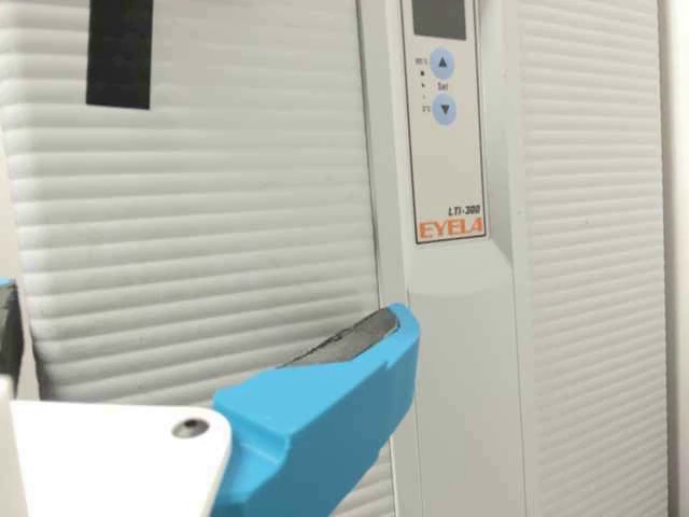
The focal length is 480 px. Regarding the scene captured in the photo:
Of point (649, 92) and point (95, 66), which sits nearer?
point (95, 66)

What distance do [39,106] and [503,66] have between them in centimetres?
15.1

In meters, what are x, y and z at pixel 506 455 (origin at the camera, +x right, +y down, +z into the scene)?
(0.063, 0.076, 0.189)

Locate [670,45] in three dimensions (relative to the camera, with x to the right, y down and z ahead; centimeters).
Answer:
(14.2, -9.2, 21.1)

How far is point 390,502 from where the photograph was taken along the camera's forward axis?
173 mm

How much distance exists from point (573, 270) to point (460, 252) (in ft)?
0.179

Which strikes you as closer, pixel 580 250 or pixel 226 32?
pixel 226 32

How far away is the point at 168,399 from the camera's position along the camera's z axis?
138 millimetres

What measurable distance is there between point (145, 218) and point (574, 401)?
179 mm

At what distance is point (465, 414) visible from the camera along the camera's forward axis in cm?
18.3

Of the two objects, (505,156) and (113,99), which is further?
(505,156)

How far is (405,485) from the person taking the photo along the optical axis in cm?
17.4

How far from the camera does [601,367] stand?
208 millimetres

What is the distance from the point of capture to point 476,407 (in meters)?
0.184

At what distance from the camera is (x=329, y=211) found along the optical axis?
15.6 cm

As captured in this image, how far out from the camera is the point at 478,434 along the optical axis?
7.29 inches

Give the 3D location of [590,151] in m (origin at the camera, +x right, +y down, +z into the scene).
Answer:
(0.100, -0.043, 0.198)

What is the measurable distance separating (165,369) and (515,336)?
0.127m

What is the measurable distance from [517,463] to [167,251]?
0.153 metres

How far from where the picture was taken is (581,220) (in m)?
0.199

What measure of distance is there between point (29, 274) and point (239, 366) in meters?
0.060
